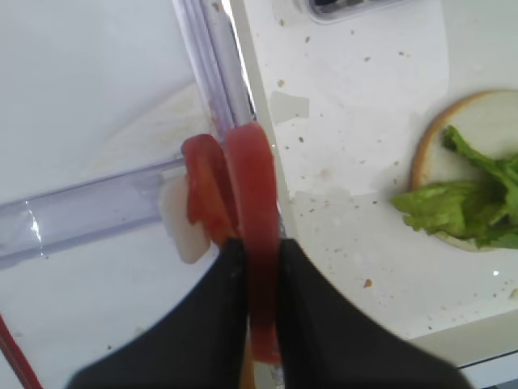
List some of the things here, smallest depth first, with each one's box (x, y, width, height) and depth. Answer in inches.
clear plastic container: [0, 0, 252, 387], 8.1 in
green lettuce leaf: [392, 126, 126, 123], 8.3 in
round bread slice: [411, 90, 107, 162], 8.4 in
white plastic tray: [233, 0, 285, 366], 8.6 in

